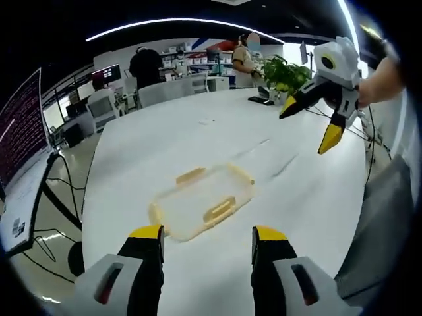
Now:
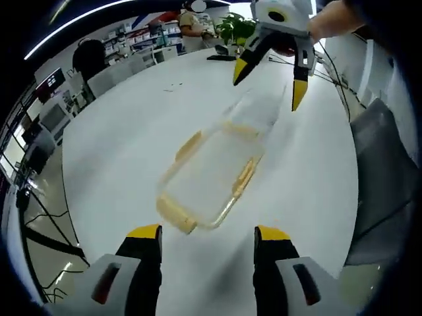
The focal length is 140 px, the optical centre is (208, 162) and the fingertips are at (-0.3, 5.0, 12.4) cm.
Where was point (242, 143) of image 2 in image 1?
[236, 186]
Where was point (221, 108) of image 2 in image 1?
[233, 153]
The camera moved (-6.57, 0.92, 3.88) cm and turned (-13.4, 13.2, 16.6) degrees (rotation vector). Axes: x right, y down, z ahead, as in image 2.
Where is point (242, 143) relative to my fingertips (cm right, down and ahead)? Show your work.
Same point in image 1: (236, 186)
Lens distortion: small
Without the rotation = (236, 186) rotated by (13.4, -13.2, -16.6) degrees = (204, 149)
Disparity in x = 204 - 242 = -38 px
Pixels from centre = 204 - 208 = -4 px
Depth = (focal length * move right - pixels from centre * move ahead) / disparity = (140 * (-6.57) - (-4) * 3.88) / (-38) = (-919.8 - (-15.52)) / (-38) = -904.28 / (-38) = 23.8 cm
Right of the camera ≈ 6.0 cm
Down from the camera ≈ -3.3 cm
Offset = (right, down, depth) - fingertips = (6.0, -3.3, 23.8) - (-0.3, 5.0, 12.4) = (6.3, -8.3, 11.4) cm
Between the fingers? no
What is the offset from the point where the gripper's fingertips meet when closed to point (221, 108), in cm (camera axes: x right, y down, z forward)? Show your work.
Same point in image 1: (233, 153)
Lens distortion: small
Without the rotation = (233, 153) rotated by (13.4, -13.2, -16.6) degrees = (193, 117)
Disparity in x = 193 - 221 = -28 px
Pixels from centre = 193 - 208 = -15 px
Depth = (focal length * move right - pixels from centre * move ahead) / disparity = (140 * (-6.57) - (-15) * 3.88) / (-28) = (-919.8 - (-58.2)) / (-28) = -861.6 / (-28) = 30.8 cm
Right of the camera ≈ 3.1 cm
Down from the camera ≈ -12.6 cm
Offset = (right, down, depth) - fingertips = (3.1, -12.6, 30.8) - (-0.3, 5.0, 12.4) = (3.4, -17.6, 18.4) cm
Between the fingers? no
